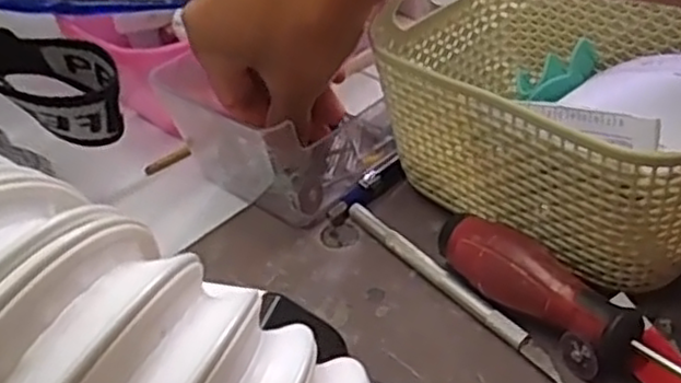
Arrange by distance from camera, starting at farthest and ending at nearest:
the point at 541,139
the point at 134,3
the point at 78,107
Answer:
the point at 134,3 → the point at 78,107 → the point at 541,139

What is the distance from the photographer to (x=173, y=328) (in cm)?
10.7

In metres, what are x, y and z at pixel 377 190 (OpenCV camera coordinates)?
(0.020, 0.000, 0.367)

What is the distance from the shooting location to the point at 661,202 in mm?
246

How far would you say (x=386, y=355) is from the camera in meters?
0.293

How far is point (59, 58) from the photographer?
0.396 m

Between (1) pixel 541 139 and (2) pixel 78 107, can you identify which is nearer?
(1) pixel 541 139

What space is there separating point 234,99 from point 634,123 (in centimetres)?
19.6

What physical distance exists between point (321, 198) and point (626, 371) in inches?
6.60

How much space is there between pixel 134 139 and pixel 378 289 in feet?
0.644

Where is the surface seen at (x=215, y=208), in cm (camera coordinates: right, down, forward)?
(-6.1, 1.0, 38.9)

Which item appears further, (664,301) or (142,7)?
(142,7)

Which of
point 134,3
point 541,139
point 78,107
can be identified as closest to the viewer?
point 541,139

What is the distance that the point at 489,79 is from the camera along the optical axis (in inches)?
15.73

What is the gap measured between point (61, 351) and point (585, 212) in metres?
0.211

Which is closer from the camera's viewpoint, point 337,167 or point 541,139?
point 541,139

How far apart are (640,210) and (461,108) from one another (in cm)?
8.0

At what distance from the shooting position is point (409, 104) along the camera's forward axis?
0.316 metres

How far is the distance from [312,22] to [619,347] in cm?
17.3

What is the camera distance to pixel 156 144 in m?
0.442

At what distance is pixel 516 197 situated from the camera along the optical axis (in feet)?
0.964

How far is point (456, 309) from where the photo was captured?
0.996 ft

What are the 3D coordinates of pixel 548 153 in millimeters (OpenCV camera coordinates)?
(77, -14, 264)
